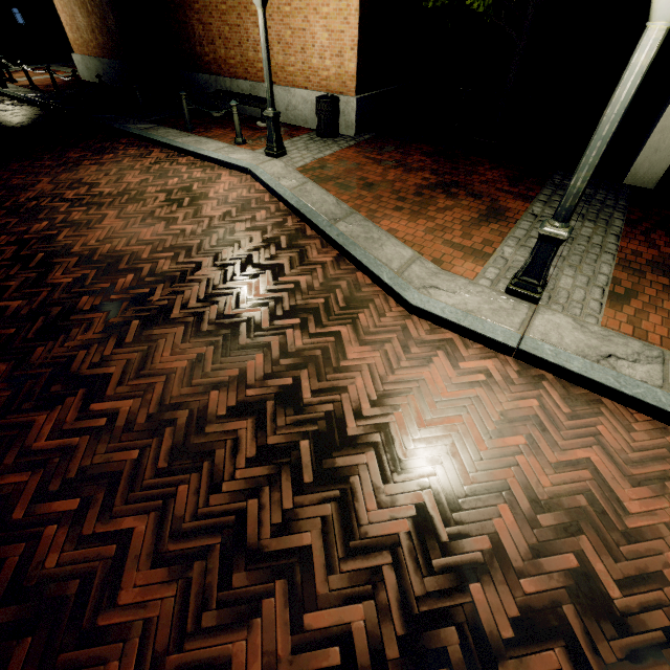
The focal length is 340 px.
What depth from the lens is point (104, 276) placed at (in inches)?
175

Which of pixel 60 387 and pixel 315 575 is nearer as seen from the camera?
pixel 315 575

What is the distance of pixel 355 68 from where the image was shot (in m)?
8.00

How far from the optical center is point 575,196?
127 inches

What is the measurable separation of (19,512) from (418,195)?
6.64 m

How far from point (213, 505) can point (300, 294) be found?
255 centimetres

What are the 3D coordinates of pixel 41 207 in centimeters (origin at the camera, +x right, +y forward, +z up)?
(-517, 590, 224)

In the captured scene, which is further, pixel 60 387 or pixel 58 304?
pixel 58 304

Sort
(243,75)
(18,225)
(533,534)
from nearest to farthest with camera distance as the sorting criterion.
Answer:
(533,534) < (18,225) < (243,75)

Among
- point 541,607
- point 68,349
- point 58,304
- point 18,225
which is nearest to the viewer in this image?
point 541,607

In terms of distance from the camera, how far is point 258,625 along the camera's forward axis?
1976 mm

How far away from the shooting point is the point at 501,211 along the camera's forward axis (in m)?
5.76

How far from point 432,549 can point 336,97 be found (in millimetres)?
9422

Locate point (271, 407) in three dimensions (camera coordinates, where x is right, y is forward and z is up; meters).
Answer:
(-0.58, 3.04, -0.66)

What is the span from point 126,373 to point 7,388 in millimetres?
1039

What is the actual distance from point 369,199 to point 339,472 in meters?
4.94

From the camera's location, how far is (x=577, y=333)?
3590mm

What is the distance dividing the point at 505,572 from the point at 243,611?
1.67m

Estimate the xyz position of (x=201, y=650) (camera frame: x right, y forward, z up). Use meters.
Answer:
(-0.76, 1.90, -1.79)

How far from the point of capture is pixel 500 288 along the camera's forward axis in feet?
13.6

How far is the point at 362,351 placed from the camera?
140 inches

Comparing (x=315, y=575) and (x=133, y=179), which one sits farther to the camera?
(x=133, y=179)

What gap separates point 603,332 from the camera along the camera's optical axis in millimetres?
3607
